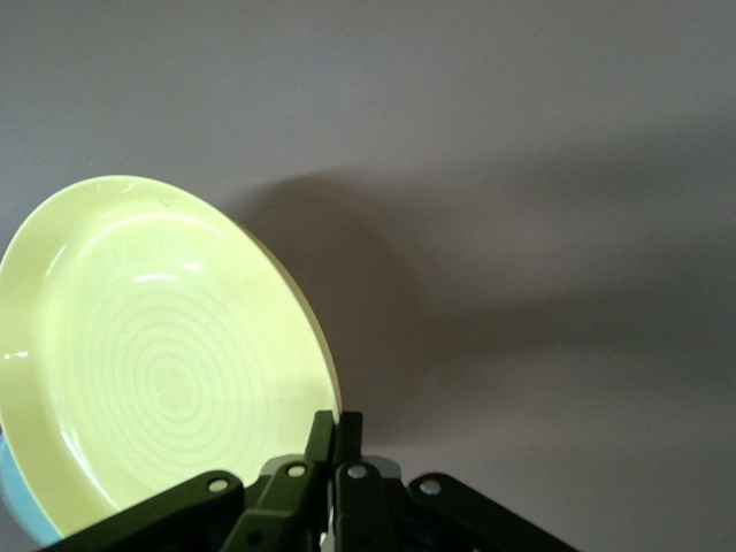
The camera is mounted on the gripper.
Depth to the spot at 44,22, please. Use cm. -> 28 cm or so.
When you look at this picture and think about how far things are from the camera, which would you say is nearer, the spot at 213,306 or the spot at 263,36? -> the spot at 213,306
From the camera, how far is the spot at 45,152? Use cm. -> Close to 31 cm.
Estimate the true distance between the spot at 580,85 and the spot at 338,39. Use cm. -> 13 cm or so.
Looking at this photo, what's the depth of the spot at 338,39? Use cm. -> The camera is 25 cm from the spot at 338,39.
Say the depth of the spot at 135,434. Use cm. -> It's 23 cm away.
